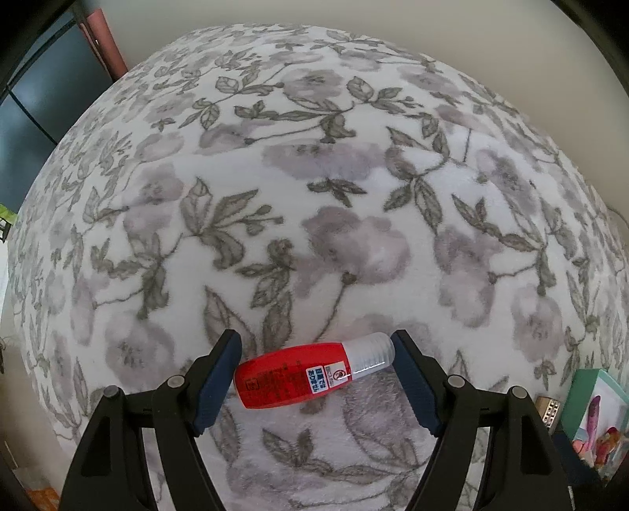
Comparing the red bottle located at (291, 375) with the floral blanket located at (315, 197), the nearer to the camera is the red bottle.
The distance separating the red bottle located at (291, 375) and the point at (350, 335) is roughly 4.7 centimeters.
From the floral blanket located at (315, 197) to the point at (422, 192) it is 7.5 centimeters.
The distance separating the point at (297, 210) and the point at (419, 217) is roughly 8.0 centimeters.
